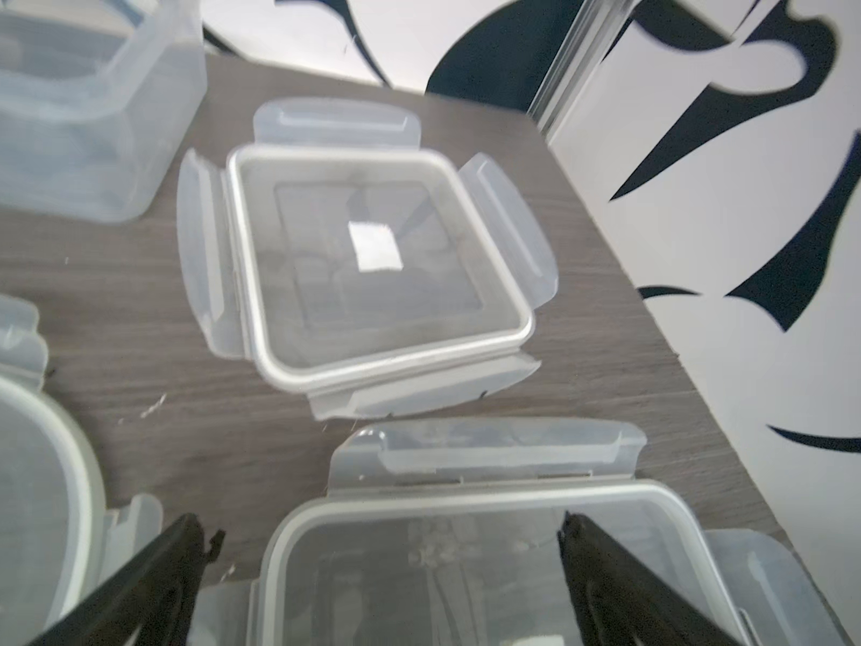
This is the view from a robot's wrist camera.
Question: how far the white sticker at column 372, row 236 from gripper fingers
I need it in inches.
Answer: 6.9 in.

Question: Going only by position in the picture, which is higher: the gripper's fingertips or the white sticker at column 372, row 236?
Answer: The white sticker at column 372, row 236.

